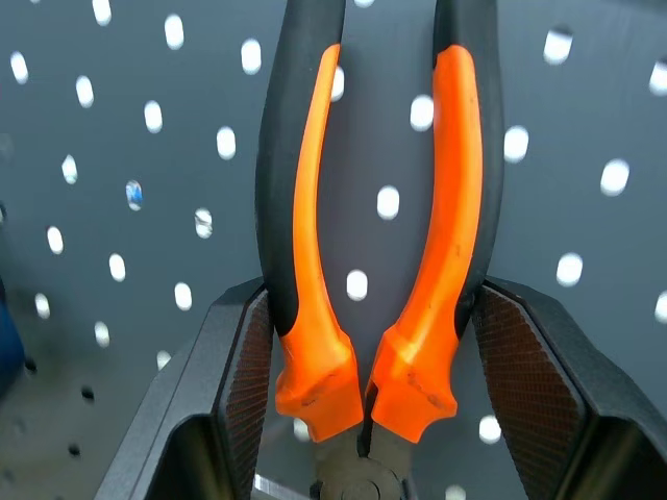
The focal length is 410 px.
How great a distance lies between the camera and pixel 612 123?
0.092 metres

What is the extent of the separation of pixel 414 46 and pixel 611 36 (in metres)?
0.043

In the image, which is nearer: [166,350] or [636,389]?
[636,389]

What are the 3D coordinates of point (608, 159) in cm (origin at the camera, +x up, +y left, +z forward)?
(2.1, -6.4, 9.3)

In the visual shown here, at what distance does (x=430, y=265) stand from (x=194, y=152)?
0.070 m

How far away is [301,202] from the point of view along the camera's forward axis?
8.1cm

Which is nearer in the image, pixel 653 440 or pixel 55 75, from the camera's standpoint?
pixel 653 440

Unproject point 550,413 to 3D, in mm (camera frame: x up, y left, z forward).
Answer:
(-26, -36, 65)

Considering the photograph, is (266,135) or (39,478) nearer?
(266,135)

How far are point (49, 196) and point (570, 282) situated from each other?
0.149m

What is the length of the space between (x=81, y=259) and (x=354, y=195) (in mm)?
88

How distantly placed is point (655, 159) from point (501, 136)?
0.131ft

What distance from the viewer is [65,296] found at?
0.429 ft

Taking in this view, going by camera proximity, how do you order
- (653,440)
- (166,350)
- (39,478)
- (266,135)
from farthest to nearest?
(39,478) → (166,350) → (266,135) → (653,440)

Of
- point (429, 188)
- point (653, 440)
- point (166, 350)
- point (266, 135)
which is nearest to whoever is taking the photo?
point (653, 440)

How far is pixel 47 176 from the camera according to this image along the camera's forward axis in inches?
4.88

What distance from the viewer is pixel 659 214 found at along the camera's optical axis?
9.3cm

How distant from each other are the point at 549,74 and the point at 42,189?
0.144 m

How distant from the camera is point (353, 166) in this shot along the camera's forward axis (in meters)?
0.104

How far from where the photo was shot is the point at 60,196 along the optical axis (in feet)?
0.406

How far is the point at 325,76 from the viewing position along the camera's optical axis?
79 millimetres

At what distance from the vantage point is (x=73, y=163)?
0.121 metres

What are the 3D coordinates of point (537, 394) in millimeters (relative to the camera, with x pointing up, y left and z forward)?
(-24, -35, 69)
